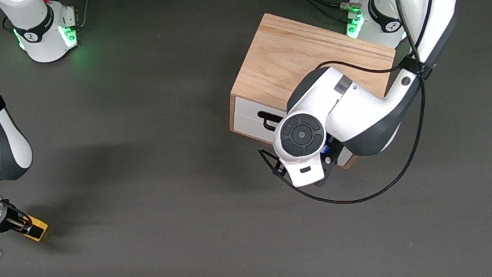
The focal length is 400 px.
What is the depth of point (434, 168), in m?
1.09
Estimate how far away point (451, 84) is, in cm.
117.7
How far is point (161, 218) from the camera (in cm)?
108.0
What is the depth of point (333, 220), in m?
1.05
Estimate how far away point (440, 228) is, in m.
1.03
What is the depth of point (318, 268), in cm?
101.4
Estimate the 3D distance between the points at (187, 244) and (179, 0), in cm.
80.1
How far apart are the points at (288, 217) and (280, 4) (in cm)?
71.1
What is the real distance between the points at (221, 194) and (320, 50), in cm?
44.6
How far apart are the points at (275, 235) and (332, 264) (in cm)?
15.9
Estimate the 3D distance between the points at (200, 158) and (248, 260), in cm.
31.1
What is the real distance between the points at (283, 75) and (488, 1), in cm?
84.1
